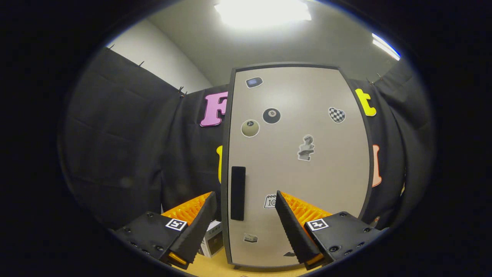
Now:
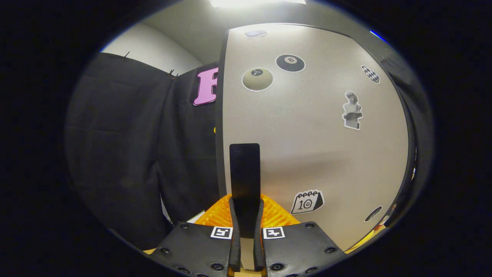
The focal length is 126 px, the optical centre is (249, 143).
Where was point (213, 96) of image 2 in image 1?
[218, 120]
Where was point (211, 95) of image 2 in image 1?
[216, 118]
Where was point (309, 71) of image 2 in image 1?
[283, 122]
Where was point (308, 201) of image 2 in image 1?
[274, 200]
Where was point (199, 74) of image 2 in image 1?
[206, 97]
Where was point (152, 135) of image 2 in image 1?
[160, 147]
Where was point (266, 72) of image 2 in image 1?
[255, 123]
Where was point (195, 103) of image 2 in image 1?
[201, 124]
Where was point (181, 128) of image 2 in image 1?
[187, 144]
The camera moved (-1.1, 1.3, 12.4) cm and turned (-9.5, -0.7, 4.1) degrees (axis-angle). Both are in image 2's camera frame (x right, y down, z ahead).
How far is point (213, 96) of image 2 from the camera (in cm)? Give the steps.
In image 1: (218, 120)
Lens distortion: too large to triangulate
Estimated depth ≈ 66.9 cm
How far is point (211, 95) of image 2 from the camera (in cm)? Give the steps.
In image 1: (216, 118)
Lens distortion: too large to triangulate
Estimated depth ≈ 67.8 cm
